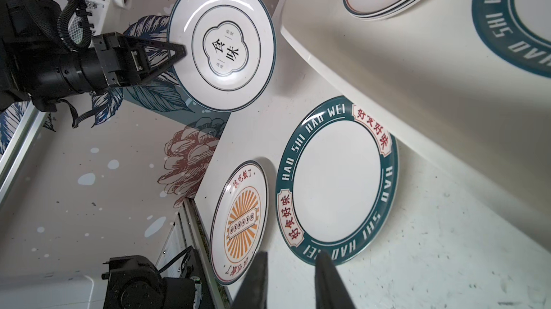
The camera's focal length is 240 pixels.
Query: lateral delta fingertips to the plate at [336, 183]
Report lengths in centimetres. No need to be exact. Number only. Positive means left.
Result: -5
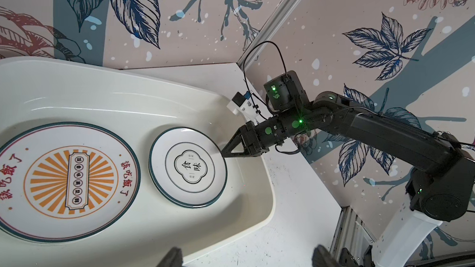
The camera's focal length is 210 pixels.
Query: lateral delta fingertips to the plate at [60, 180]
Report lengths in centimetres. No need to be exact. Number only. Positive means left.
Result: 27
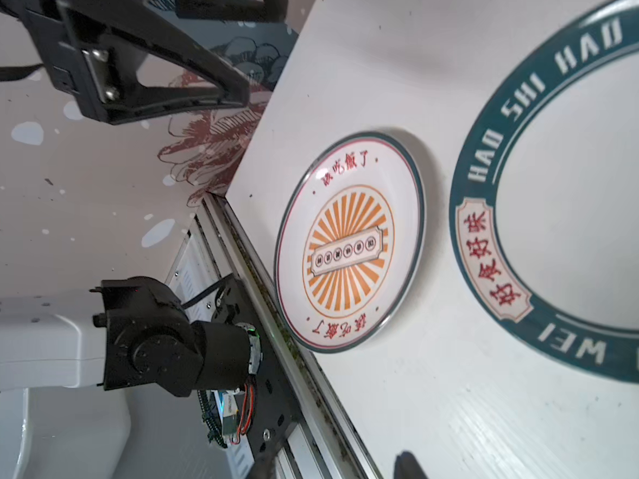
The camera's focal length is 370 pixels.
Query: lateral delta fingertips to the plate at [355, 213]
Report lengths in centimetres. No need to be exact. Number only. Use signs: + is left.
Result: -2
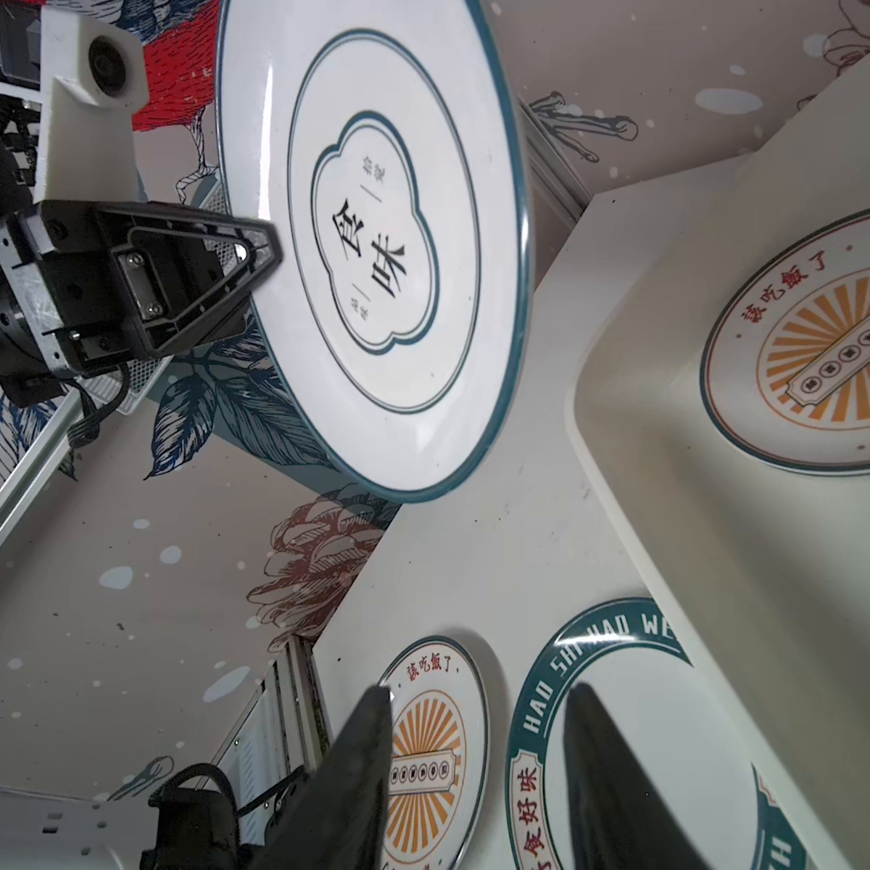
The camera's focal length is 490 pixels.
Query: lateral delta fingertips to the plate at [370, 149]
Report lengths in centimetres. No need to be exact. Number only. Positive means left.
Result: 3
